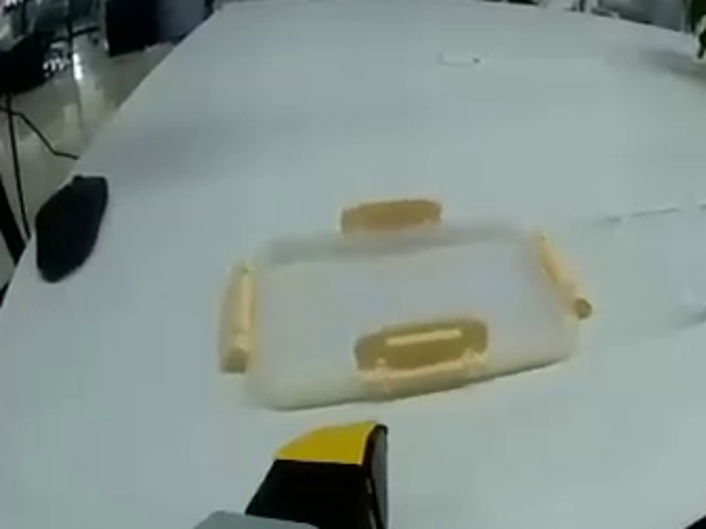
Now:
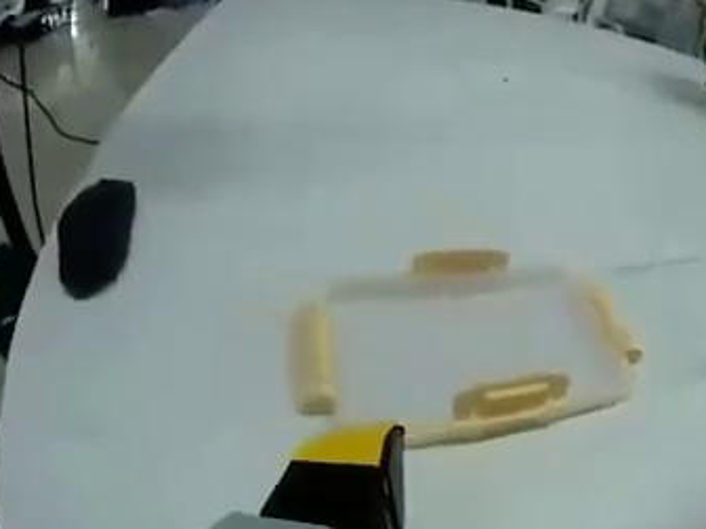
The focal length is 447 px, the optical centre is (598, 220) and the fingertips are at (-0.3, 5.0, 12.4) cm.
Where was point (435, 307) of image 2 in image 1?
[368, 266]
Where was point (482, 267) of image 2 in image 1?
[415, 220]
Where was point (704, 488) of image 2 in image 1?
[679, 453]
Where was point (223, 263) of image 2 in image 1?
[176, 238]
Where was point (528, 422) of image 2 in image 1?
[452, 379]
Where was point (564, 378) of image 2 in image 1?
[481, 326]
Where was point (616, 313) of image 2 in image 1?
[561, 264]
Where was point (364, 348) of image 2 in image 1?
[289, 306]
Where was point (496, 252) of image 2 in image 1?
[429, 203]
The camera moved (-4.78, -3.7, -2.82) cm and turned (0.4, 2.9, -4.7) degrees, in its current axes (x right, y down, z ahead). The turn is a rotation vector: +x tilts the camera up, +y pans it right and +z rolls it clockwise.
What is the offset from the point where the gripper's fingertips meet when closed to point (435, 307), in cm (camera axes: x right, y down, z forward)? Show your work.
Match in image 1: (368, 266)
Lens distortion: too large to triangulate
Depth by eye ≈ 25.8 cm
Right of the camera ≈ -10.0 cm
Down from the camera ≈ 5.3 cm
From the fingertips = (right, down, depth) − fingertips = (-10.0, 5.3, 25.8) − (-0.3, 5.0, 12.4) = (-9.7, 0.3, 13.4) cm
Would the fingertips close on that exact spot? no
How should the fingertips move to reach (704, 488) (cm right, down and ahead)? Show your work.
Match in image 1: (679, 453)
Lens distortion: too large to triangulate
Depth by eye ≈ 21.8 cm
Right of the camera ≈ 6.1 cm
Down from the camera ≈ 15.4 cm
From the fingertips = (right, down, depth) − fingertips = (6.1, 15.4, 21.8) − (-0.3, 5.0, 12.4) = (6.4, 10.4, 9.4) cm
Would the fingertips close on that exact spot? no
